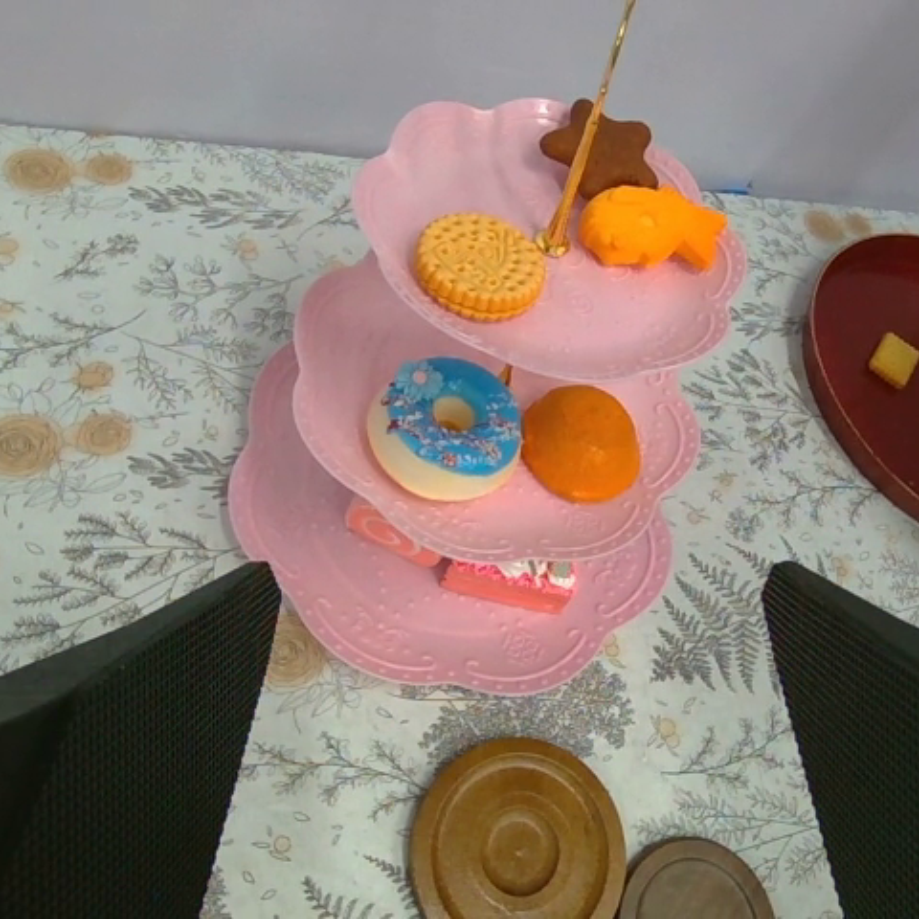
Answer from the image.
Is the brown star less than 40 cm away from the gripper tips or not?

yes

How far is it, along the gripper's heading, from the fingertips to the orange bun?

17.5 cm

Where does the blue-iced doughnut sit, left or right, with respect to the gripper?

left

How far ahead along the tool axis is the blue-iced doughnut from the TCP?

17.1 cm

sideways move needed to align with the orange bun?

right by 2.3 cm

